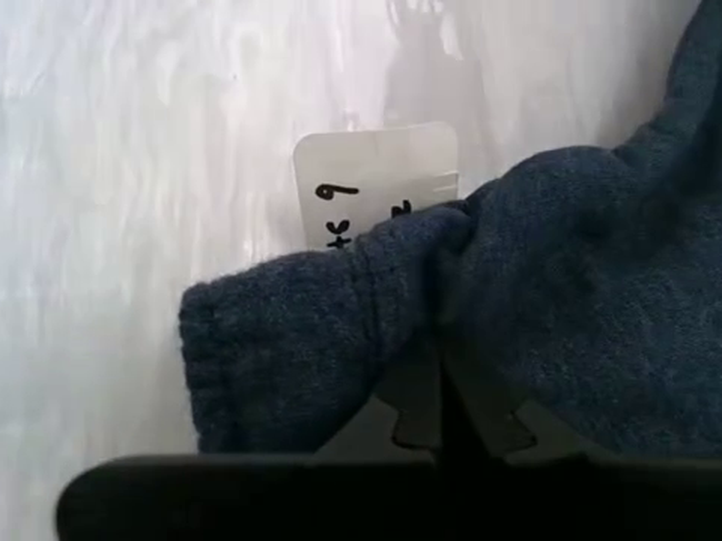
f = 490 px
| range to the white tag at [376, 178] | 11.7 centimeters |
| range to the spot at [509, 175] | 11.5 centimeters |
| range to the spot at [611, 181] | 11.6 centimeters |
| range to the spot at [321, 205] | 11.5 centimeters |
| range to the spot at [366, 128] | 12.4 centimeters |
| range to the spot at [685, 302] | 11.3 centimeters |
